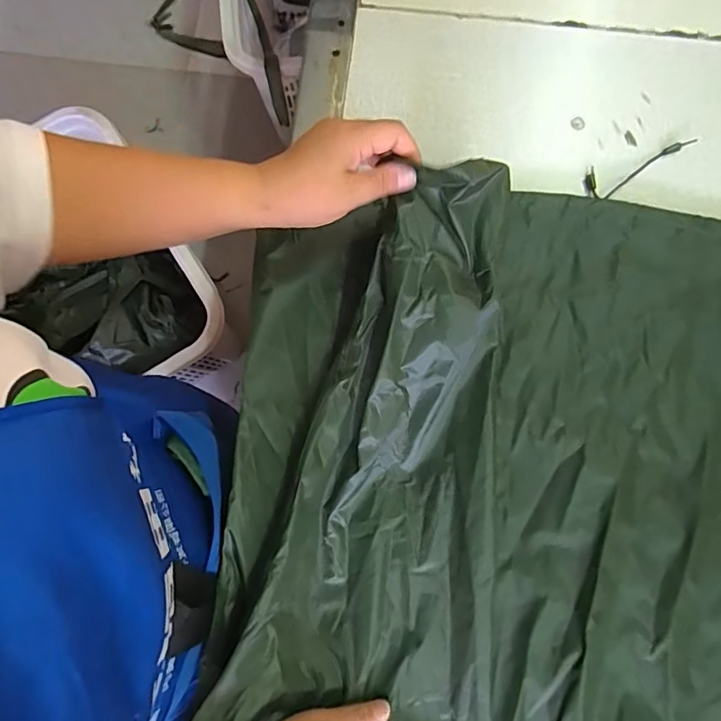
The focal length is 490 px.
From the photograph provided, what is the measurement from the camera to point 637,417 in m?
0.442

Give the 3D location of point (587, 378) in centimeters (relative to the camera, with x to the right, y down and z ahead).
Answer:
(20.7, 1.6, 44.7)

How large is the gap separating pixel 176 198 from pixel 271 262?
11.3cm

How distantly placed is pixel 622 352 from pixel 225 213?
1.199 ft

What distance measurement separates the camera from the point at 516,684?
1.342ft

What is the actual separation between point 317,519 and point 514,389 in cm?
21.2

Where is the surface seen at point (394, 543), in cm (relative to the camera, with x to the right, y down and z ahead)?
(3.0, 16.0, 42.6)

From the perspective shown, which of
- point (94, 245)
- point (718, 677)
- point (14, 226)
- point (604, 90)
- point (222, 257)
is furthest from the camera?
point (222, 257)

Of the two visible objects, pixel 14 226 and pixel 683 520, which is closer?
pixel 14 226

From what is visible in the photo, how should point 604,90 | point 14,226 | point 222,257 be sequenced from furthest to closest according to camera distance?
point 222,257 → point 604,90 → point 14,226

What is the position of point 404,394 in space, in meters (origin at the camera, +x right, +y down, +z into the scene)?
(0.037, 0.029, 0.411)

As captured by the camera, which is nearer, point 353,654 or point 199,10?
point 353,654

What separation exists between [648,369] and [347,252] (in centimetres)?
29.8

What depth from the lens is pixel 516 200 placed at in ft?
1.563

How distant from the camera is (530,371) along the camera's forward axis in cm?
45.1

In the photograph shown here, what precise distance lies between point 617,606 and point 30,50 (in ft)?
6.251

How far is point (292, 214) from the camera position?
13.75 inches

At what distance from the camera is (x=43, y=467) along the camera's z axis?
18.6cm

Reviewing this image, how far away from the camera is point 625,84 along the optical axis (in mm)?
511

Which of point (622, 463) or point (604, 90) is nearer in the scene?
point (622, 463)

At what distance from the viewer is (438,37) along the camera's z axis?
52.1 cm

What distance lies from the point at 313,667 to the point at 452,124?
536 mm

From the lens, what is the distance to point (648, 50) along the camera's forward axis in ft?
1.709
